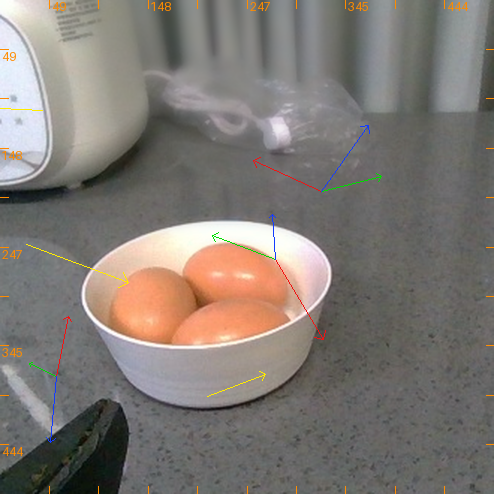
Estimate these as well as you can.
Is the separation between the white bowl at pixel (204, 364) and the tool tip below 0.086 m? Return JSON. {"value": false}
